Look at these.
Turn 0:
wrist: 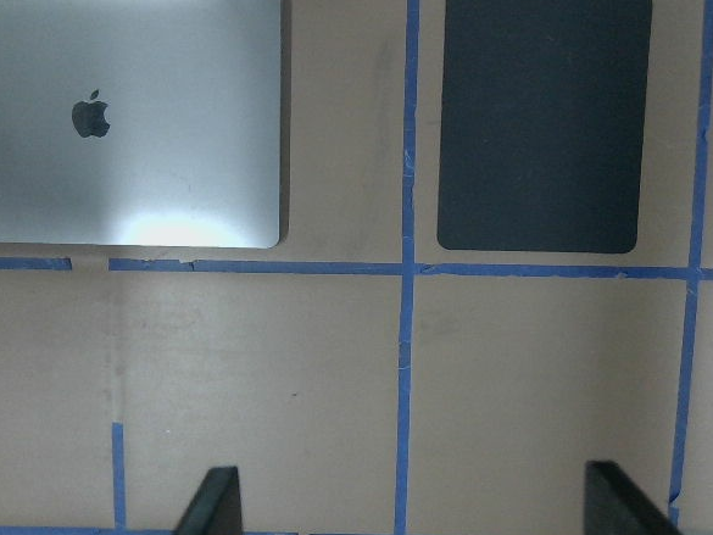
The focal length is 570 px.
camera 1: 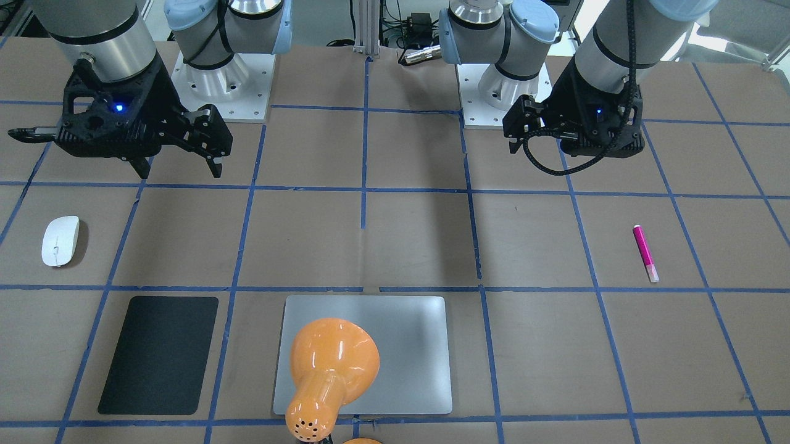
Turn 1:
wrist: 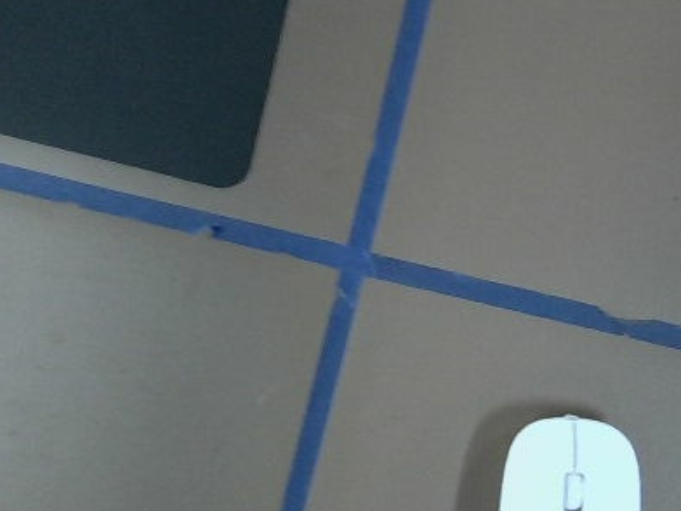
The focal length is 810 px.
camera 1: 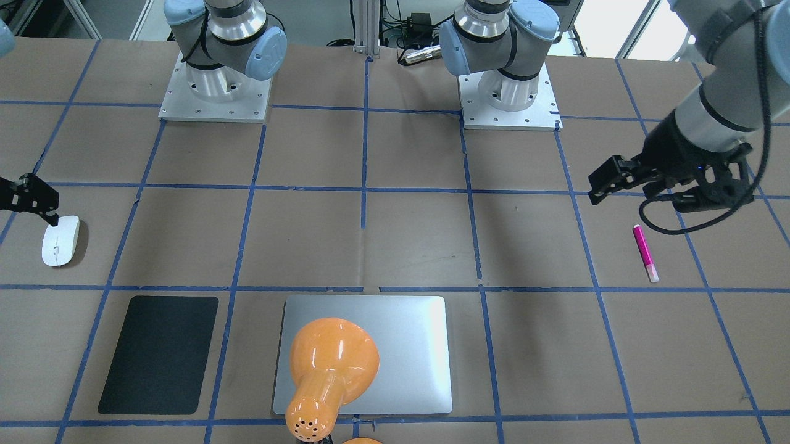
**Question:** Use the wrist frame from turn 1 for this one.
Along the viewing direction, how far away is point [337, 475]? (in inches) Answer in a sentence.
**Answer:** That's 13.4 inches.

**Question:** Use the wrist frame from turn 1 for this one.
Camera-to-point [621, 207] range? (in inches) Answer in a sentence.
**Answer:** It's roughly 12.6 inches from the lens.

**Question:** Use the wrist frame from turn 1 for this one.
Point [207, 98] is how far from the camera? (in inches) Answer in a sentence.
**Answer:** I'd say 12.7 inches.

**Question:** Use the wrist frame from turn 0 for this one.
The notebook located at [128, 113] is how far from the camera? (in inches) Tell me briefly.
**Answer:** Estimated at 18.0 inches.

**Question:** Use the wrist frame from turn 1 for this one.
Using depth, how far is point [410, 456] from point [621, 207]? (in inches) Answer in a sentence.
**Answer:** I'd say 5.3 inches.

